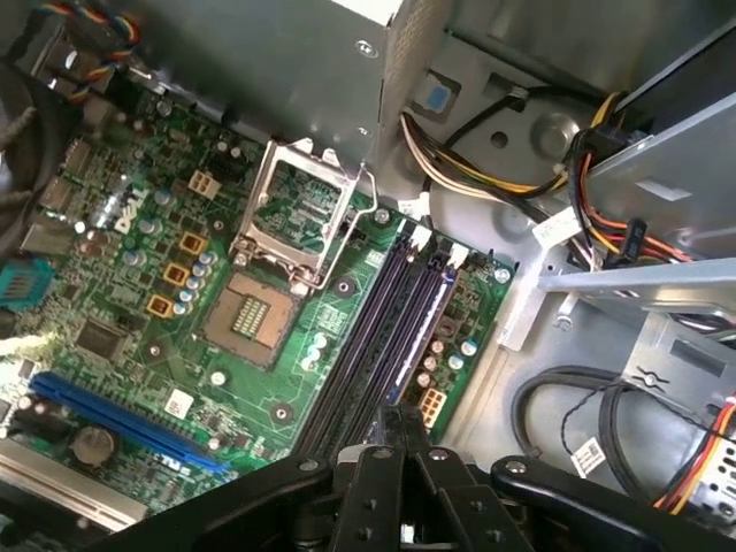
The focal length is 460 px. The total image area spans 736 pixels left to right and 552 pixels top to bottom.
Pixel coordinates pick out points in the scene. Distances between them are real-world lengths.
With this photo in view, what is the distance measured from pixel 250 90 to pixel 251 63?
31mm

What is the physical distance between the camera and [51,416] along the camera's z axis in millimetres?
230

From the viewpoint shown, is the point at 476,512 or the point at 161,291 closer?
the point at 476,512

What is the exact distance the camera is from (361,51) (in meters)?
0.120

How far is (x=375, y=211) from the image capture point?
0.808 ft

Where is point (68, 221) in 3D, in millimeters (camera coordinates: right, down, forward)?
(-161, -32, 241)

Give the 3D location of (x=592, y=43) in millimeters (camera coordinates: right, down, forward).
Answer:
(109, -116, 219)

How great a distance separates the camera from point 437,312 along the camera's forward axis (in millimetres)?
213

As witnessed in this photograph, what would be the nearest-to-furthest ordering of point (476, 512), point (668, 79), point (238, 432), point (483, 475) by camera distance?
point (476, 512) < point (483, 475) < point (668, 79) < point (238, 432)

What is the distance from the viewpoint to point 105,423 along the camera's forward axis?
0.756 ft

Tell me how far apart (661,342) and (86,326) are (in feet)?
0.934

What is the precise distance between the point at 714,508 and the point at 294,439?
23.1 cm

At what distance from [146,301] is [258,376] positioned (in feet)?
0.236

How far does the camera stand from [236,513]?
0.294ft

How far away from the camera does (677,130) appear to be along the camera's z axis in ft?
0.498

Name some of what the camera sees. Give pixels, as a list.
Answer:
- ram (424, 323)

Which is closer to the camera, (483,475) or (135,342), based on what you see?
(483,475)

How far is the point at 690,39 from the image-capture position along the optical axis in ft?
0.627
